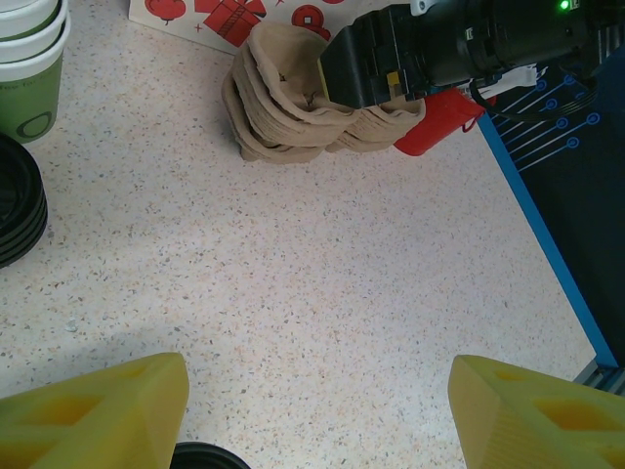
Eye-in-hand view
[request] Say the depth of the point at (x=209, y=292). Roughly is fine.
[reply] About 0.33 m.
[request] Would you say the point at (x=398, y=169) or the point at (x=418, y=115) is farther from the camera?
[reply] The point at (x=398, y=169), it's more distant.
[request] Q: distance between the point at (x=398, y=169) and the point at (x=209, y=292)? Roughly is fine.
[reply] ~0.31 m
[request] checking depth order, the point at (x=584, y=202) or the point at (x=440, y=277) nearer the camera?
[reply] That's the point at (x=440, y=277).
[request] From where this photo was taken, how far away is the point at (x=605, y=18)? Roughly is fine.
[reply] 0.21 m.
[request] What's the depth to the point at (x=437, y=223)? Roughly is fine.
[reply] The depth is 0.51 m.
